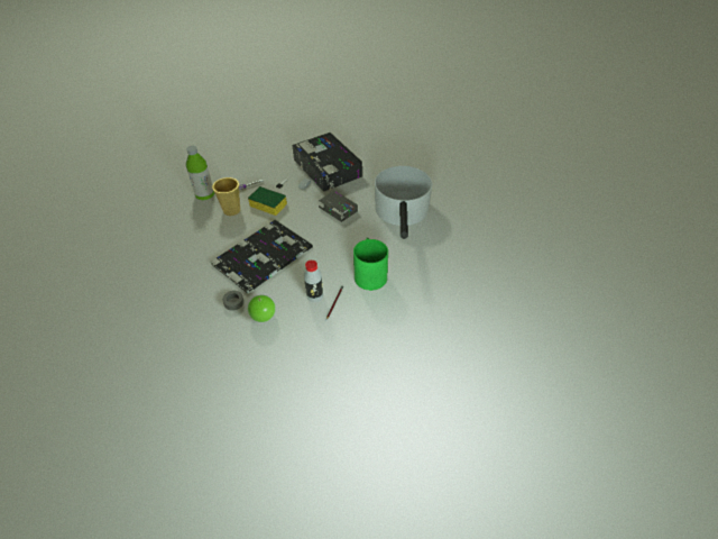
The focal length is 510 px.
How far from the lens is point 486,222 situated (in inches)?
60.04

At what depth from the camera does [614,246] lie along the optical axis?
4.752 ft

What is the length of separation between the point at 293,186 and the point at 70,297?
0.714 metres

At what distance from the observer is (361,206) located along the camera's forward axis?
1.587 meters

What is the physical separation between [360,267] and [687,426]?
31.20 inches

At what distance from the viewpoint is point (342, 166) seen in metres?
1.626

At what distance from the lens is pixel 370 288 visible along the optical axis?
4.398ft

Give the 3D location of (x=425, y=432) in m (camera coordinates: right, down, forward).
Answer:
(0.140, 0.342, 1.075)

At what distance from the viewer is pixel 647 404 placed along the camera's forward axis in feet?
3.646

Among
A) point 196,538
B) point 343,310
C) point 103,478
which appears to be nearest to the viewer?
point 196,538

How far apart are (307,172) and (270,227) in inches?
11.10

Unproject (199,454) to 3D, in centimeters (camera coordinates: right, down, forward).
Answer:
(-32.7, 37.8, 105.0)

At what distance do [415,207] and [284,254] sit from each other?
398mm

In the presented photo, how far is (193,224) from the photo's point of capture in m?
1.540

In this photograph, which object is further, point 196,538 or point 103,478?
point 103,478

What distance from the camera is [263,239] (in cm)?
147.2

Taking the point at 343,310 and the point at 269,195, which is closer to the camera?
the point at 343,310
